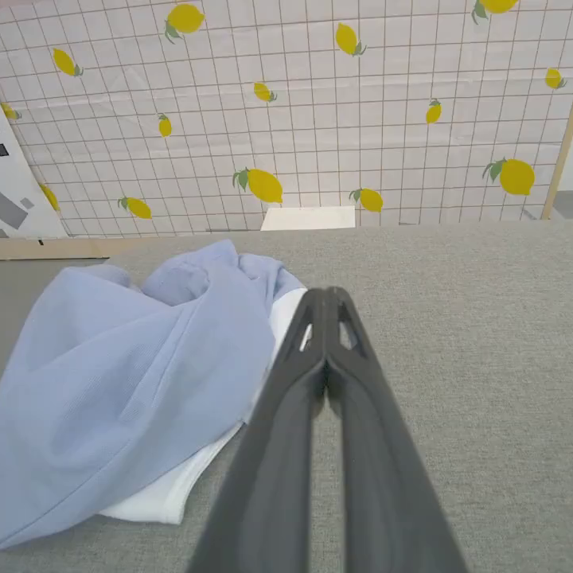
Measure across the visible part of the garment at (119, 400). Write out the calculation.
True size ≈ 13.0 cm
Edge pixels: (11, 356), (215, 440)
Size in pixels = √((215 - 11)² + (440 - 356)²) = 221 px
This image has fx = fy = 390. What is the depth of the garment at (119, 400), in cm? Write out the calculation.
Depth = focal length × true size / size in pixels = 390 × 13.0 / 221 = 22.9 cm
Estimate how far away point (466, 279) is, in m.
0.343
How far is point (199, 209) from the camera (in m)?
0.950
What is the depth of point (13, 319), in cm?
90.3
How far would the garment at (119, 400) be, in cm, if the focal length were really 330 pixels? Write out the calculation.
Depth = focal length × true size / size in pixels = 330 × 13.0 / 221 = 19.4 cm
